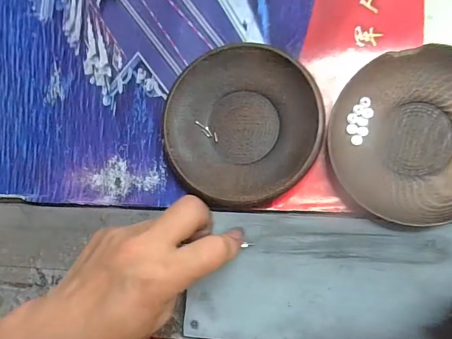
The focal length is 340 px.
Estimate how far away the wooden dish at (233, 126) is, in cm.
25.0
